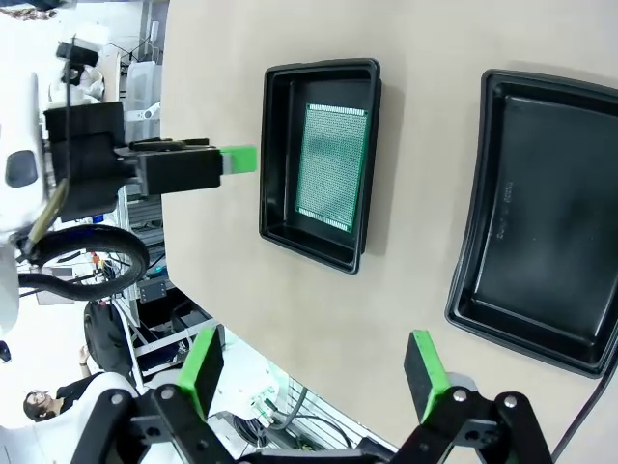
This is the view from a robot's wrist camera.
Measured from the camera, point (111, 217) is 150.5 centimetres away.
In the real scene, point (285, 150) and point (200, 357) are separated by 29.7 centimetres, point to point.
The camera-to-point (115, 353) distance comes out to 154.6 centimetres.
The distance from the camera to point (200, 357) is 11.6 centimetres.
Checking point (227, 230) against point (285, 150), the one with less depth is point (285, 150).
